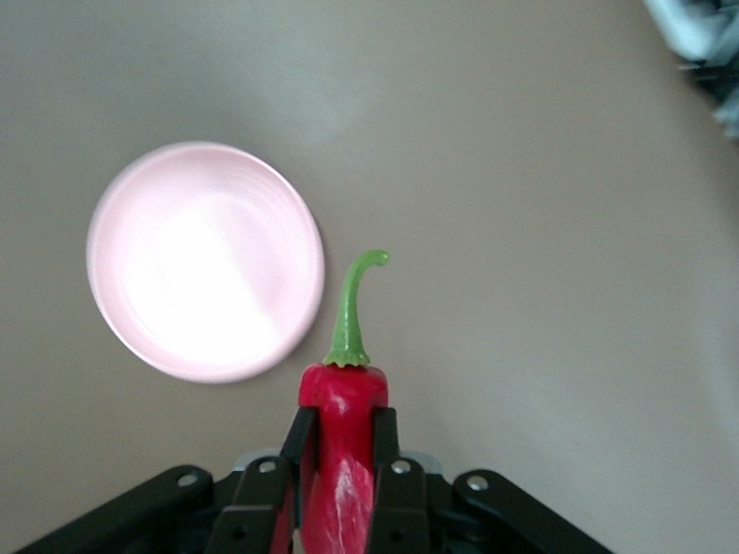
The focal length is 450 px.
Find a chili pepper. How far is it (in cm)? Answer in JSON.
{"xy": [342, 387], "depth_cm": 15.9}
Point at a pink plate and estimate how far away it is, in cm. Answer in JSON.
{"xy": [206, 253], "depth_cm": 39.5}
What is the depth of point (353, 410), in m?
0.155
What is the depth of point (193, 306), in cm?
39.7
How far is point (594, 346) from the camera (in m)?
0.397
